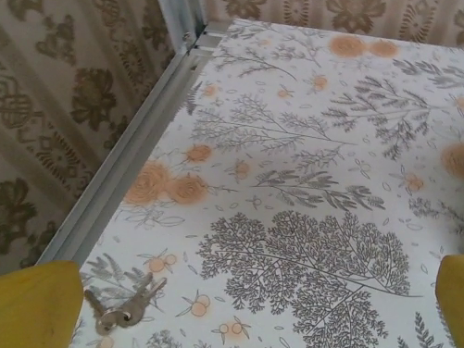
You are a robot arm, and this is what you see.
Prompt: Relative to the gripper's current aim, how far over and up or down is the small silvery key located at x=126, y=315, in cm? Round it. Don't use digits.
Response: Left: nine centimetres / down: fifteen centimetres.

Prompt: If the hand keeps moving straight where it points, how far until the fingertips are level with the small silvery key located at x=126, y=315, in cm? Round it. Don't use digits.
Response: Eleven centimetres.

